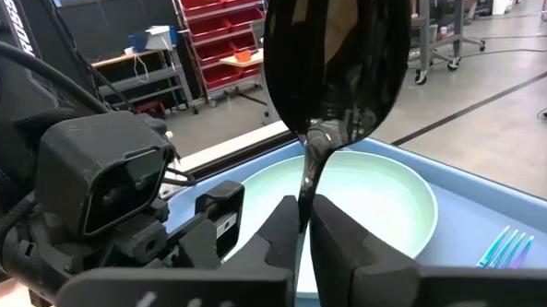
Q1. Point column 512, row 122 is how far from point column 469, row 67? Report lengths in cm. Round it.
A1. About 152 cm.

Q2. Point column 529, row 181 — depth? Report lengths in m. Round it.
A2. About 1.56 m.

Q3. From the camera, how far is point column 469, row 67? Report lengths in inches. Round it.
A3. About 132 in.

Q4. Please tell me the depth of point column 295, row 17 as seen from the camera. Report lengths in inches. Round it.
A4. About 3 in.

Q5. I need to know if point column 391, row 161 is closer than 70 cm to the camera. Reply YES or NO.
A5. YES.

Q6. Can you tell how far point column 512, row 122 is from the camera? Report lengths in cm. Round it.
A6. About 212 cm.

